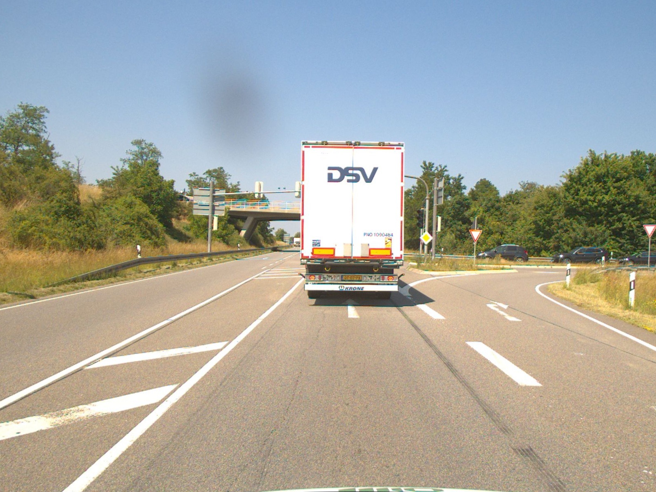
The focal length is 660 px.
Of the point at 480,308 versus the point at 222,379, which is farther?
the point at 480,308

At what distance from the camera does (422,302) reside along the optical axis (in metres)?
17.1

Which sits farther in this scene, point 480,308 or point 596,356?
point 480,308

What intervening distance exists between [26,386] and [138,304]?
9026 mm

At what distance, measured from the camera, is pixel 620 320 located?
1394 cm

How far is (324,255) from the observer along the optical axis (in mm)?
16274

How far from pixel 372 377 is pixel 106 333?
17.1 ft

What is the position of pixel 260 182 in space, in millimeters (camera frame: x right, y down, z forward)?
(-5844, -5298, 57830)

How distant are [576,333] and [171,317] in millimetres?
7631

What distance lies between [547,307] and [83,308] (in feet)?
36.6

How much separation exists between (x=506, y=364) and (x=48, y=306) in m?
11.2

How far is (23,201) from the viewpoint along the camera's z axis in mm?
40947

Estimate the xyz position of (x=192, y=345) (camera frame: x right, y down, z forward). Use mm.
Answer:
(-1972, 1376, 9707)

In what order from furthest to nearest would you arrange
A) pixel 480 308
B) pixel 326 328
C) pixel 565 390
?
pixel 480 308 > pixel 326 328 > pixel 565 390

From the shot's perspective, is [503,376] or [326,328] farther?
[326,328]

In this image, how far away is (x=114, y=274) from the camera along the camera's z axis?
26.1 meters

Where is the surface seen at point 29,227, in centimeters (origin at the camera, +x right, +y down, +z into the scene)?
(-1455, -87, 3297)

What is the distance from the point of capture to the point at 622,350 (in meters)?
9.63

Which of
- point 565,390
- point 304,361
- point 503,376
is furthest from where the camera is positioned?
point 304,361

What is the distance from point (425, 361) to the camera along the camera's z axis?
850 cm

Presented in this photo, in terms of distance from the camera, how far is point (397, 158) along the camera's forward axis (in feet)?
53.2

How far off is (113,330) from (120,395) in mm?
5028

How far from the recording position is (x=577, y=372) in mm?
7909
